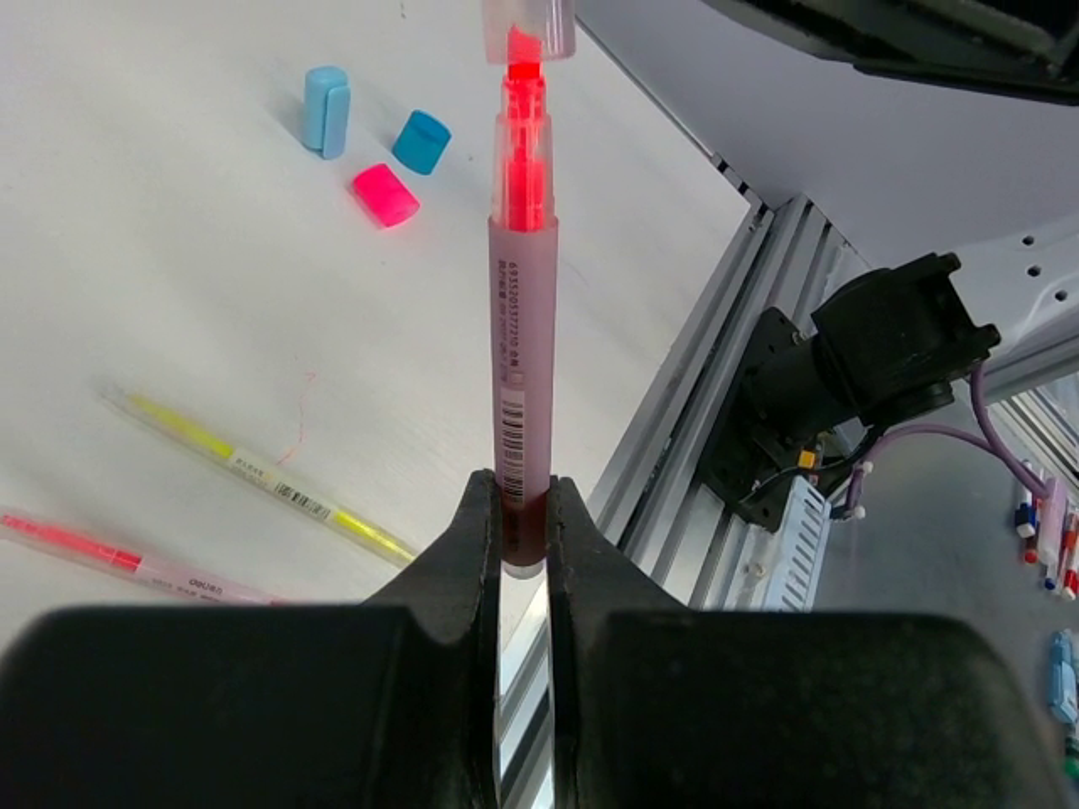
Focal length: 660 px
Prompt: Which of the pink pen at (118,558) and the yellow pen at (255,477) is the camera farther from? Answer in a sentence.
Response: The yellow pen is farther.

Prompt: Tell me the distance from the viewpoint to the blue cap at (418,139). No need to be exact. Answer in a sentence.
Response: The camera is 38 centimeters from the blue cap at (418,139).

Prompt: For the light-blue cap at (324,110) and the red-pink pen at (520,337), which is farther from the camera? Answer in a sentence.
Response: My answer is the light-blue cap.

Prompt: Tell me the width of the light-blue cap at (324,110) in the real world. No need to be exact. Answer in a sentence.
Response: I'd estimate 2 centimeters.

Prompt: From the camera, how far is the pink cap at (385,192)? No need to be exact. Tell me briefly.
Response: 36 centimeters or so.

